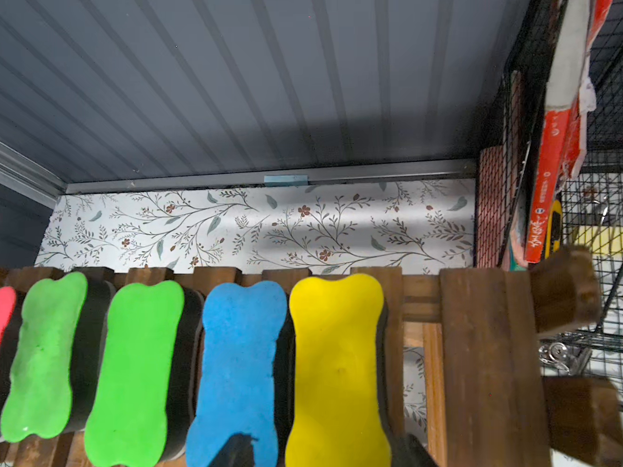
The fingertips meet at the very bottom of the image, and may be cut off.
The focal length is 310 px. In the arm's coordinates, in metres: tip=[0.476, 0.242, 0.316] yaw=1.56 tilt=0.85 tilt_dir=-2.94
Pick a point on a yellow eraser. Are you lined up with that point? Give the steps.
Yellow eraser: at (337, 446)
Spot straight below the gripper: (335, 444)
Offset right in the picture ≈ 0.000 m
Offset up in the picture ≈ -0.001 m
Picture right, in the arm's axes = (cos(yaw), sin(yaw)) = (cos(1.56), sin(1.56)) = (0.011, 1.000)
Picture up, in the arm's axes = (-sin(yaw), cos(yaw)) = (-1.000, 0.011)
Move = offset right · picture right + offset up · picture up = 0.000 · (0.011, 1.000) + (-0.001) · (-1.000, 0.011) = (0.001, 0.000) m
Goal = tip + move = (0.476, 0.242) + (0.001, 0.000) = (0.477, 0.242) m
Distance to move = √(0.001² + 0.000²) = 0.001 m
Lined up (within 0.02 m)? 0.001 < 0.02, so yes
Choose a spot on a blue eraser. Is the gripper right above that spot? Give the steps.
Blue eraser: at (243, 314)
Spot straight below the gripper: (335, 444)
Offset right in the picture ≈ -0.038 m
Offset up in the picture ≈ 0.044 m
Picture right, in the arm's axes = (cos(yaw), sin(yaw)) = (cos(1.56), sin(1.56)) = (0.011, 1.000)
Picture up, in the arm's axes = (-sin(yaw), cos(yaw)) = (-1.000, 0.011)
Move = offset right · picture right + offset up · picture up = -0.038 · (0.011, 1.000) + 0.044 · (-1.000, 0.011) = (-0.044, -0.038) m
Goal = tip + move = (0.476, 0.242) + (-0.044, -0.038) = (0.432, 0.204) m
Distance to move = √((-0.044)² + (-0.038)²) = 0.058 m
Lined up (within 0.02 m)? 0.058 ≥ 0.02, so no
